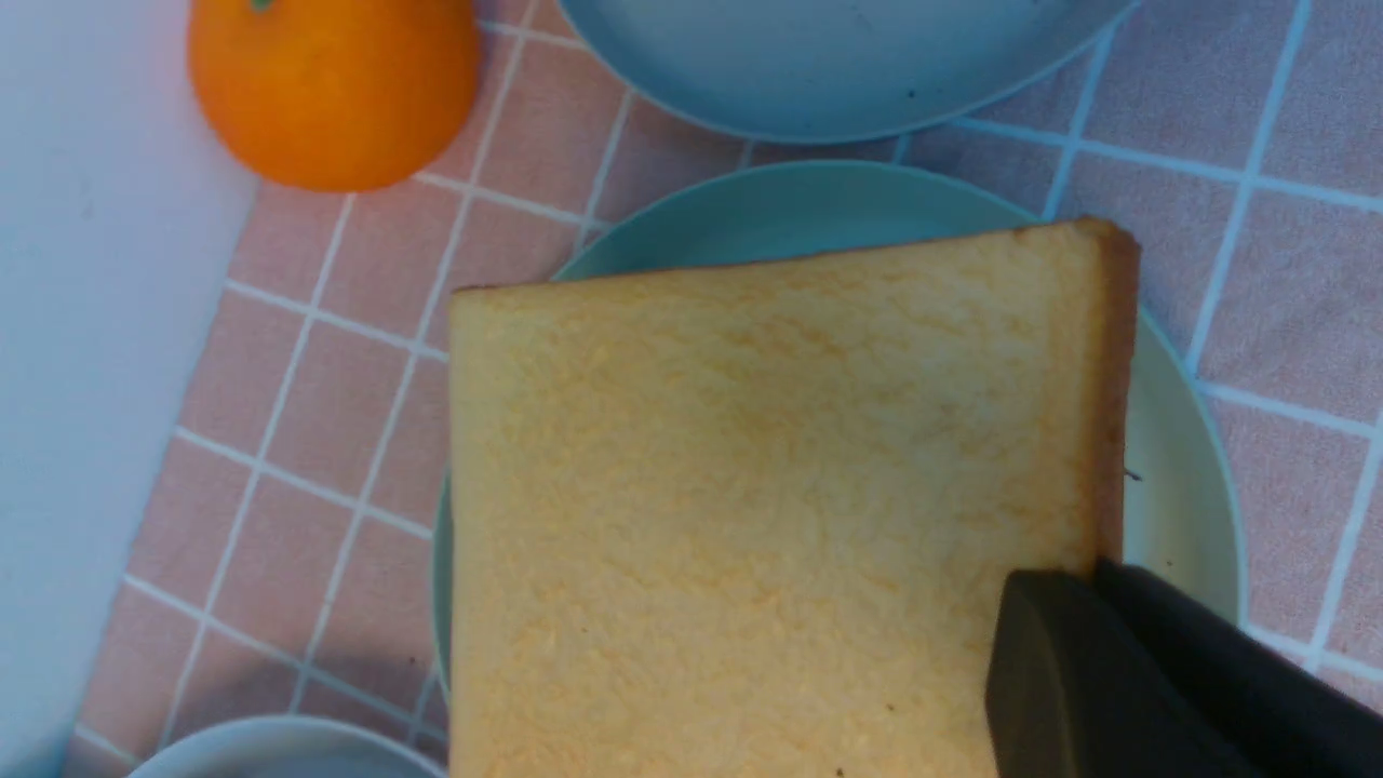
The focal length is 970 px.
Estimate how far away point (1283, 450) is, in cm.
23.1
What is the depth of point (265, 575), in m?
0.320
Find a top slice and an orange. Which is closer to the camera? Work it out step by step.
Top slice: at (756, 508), depth: about 12.6 cm
Orange: at (330, 86), depth: about 28.2 cm
Compare the depths: 12.6 < 28.2
Answer: top slice
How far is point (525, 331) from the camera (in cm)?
14.0
